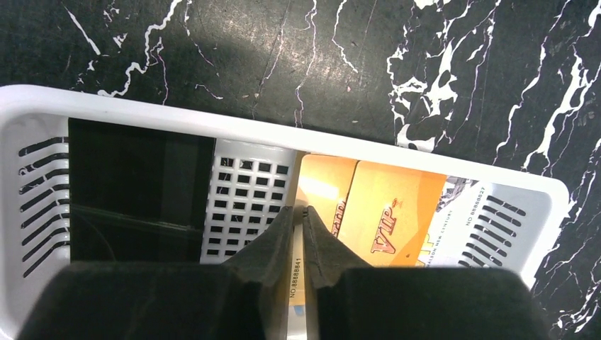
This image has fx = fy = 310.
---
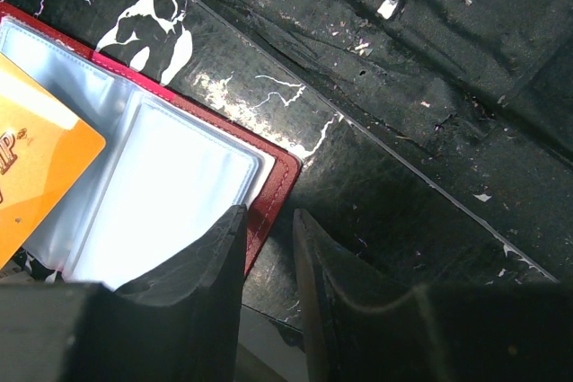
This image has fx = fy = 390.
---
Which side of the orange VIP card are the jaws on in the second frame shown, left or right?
right

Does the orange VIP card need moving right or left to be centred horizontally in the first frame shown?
left

